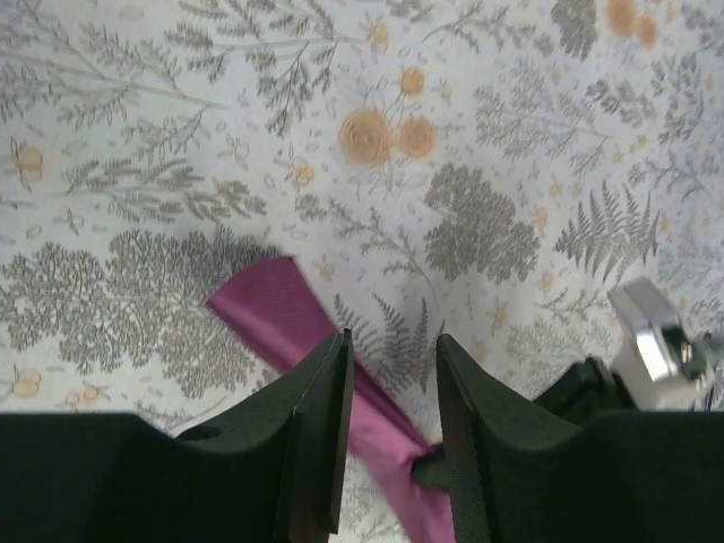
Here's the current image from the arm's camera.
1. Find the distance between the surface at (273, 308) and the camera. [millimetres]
Estimated at 218 mm.
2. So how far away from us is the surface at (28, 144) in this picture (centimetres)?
Maybe 25.7 cm.
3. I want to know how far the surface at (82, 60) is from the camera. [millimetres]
261 mm, roughly.
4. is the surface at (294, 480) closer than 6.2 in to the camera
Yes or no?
Yes
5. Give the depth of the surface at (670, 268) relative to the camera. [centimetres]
50.9 cm or so.
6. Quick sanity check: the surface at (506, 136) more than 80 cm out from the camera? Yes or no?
No
